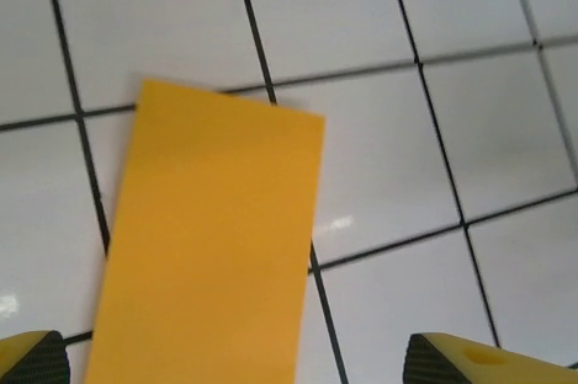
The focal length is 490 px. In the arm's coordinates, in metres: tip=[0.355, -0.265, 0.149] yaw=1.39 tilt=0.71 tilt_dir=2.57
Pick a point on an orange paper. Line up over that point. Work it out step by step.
Orange paper: pixel (189, 383)
Where the gripper would land: (141, 304)
Error right in the picture ≈ 0.023 m
Error up in the picture ≈ -0.035 m
Picture right, in the arm's axes = (cos(yaw), sin(yaw)) = (cos(1.39), sin(1.39)) = (0.180, 0.984)
Picture up, in the arm's axes = (-sin(yaw), cos(yaw)) = (-0.984, 0.180)
Move = error right × picture right + error up × picture up = 0.023 × (0.180, 0.984) + (-0.035) × (-0.984, 0.180) = (0.039, 0.016) m
Goal = tip + move = (0.355, -0.265) + (0.039, 0.016) = (0.394, -0.249) m
Distance to move = √(0.039² + 0.016²) = 0.042 m
Lined up already (within 0.02 m)? 0.042 ≥ 0.02, so no
